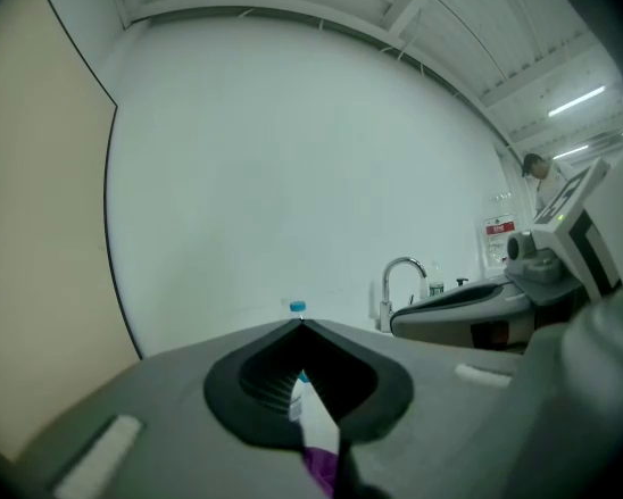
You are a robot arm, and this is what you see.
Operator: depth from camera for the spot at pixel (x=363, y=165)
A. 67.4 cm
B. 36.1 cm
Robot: A.
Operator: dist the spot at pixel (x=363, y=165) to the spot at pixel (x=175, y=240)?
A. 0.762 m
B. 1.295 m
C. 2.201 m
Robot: A.
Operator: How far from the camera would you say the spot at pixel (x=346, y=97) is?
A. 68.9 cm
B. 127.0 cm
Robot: A.
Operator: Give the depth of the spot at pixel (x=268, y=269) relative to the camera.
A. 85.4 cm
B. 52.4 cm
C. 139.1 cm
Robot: B.
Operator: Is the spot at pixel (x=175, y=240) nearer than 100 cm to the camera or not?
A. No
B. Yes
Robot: B.
